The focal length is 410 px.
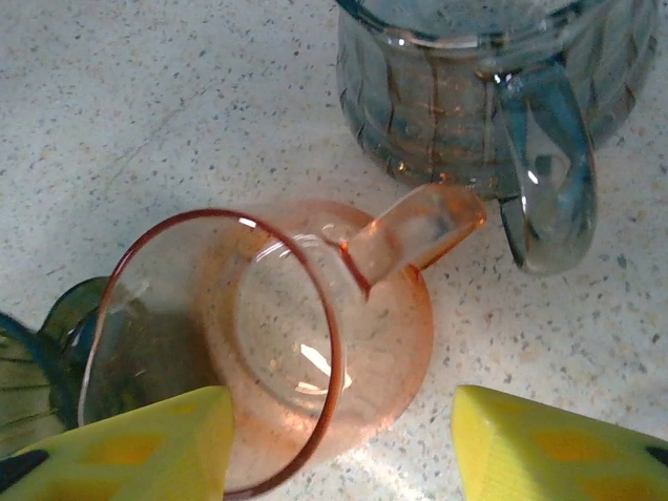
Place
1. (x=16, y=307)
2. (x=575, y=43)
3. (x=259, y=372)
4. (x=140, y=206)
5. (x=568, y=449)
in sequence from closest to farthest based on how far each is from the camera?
1. (x=568, y=449)
2. (x=575, y=43)
3. (x=259, y=372)
4. (x=140, y=206)
5. (x=16, y=307)

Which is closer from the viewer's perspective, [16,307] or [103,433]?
[103,433]

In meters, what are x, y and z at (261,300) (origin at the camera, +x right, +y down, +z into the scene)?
(-0.035, 0.024, 0.197)

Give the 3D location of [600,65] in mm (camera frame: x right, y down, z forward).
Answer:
(67, -47, 103)

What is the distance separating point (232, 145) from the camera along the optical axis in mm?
206

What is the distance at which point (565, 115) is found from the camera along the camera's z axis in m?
0.085

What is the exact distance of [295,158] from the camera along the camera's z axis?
0.195 metres

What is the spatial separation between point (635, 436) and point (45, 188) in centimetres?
29.5

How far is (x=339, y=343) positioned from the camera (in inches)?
3.83

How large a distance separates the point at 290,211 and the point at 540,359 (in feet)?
0.401

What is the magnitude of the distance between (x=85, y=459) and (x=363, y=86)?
0.397ft

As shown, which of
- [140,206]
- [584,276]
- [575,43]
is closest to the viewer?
[575,43]

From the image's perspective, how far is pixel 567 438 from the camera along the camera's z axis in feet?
0.225

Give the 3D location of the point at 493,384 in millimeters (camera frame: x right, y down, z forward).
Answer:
(63, 54, 162)

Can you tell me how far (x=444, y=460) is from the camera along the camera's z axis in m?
0.166

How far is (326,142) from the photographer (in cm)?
19.0

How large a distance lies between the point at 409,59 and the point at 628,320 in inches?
4.98

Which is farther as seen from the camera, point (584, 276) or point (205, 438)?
point (584, 276)

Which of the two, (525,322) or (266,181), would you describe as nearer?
(525,322)

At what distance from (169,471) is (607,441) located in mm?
68

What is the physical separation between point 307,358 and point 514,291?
94 mm

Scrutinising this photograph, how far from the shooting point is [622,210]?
15.1 centimetres

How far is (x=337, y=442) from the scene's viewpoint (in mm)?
181
